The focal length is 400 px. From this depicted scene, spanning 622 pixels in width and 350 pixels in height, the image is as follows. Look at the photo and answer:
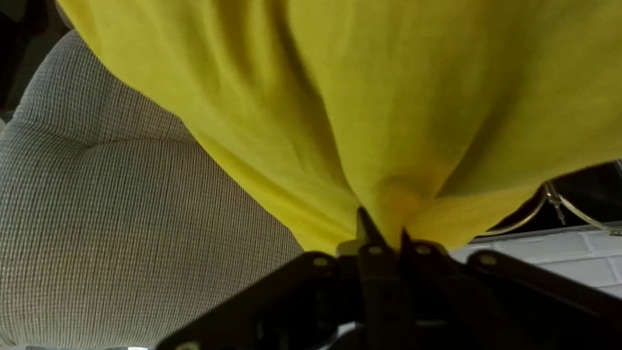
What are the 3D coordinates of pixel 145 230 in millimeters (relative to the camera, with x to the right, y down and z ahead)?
(-229, 77, 545)

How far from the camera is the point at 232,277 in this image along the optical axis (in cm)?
58.4

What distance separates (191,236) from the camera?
0.572 metres

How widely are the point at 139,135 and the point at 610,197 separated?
3.347ft

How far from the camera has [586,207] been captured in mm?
928

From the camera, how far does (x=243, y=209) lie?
2.024 ft

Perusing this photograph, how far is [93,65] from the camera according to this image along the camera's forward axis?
57.3 centimetres

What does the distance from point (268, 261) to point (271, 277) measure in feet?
1.687

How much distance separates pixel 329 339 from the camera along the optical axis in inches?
4.72

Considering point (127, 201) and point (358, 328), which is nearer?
point (358, 328)

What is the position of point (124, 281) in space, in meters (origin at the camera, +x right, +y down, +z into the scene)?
(-0.249, 0.142, 0.526)

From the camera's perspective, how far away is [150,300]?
1.760 feet

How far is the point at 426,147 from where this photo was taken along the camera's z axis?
140 mm

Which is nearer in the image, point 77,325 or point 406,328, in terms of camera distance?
point 406,328

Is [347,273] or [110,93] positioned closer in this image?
[347,273]

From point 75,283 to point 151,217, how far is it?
12.3 cm

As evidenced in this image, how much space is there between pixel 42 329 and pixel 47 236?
0.403ft

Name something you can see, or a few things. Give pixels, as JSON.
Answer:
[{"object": "cushion", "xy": [392, 92]}]
